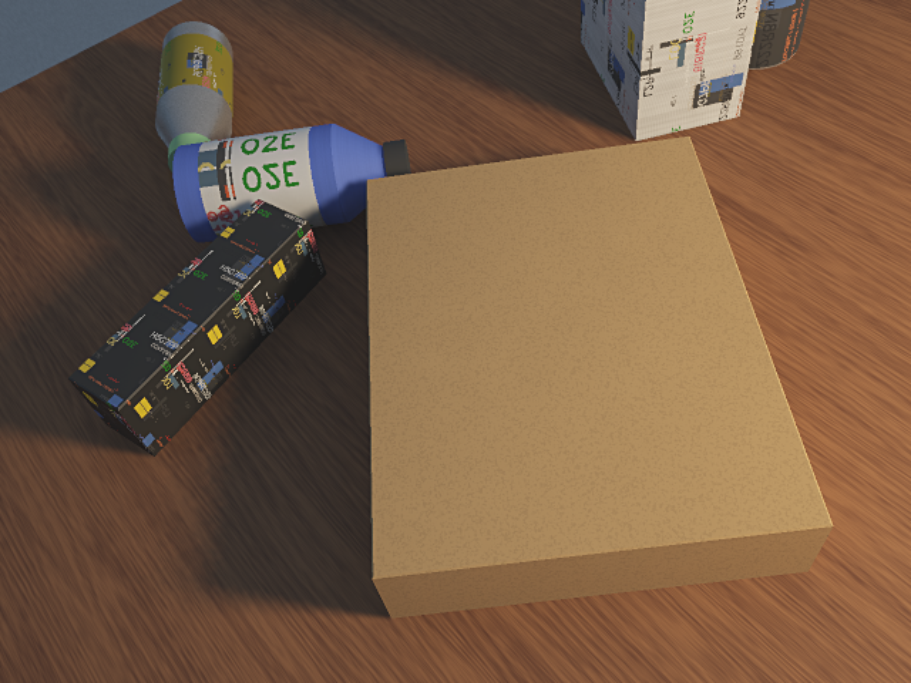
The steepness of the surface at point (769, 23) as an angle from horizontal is 90 degrees.
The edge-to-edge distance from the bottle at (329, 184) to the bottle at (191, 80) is 0.006 m.
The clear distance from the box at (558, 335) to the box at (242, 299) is 0.034 m.
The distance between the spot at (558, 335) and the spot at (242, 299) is 0.173 m.
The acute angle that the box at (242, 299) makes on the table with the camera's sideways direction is 56 degrees.
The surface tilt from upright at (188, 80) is 80 degrees.
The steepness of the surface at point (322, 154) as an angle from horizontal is 25 degrees.
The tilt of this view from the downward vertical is 37 degrees.
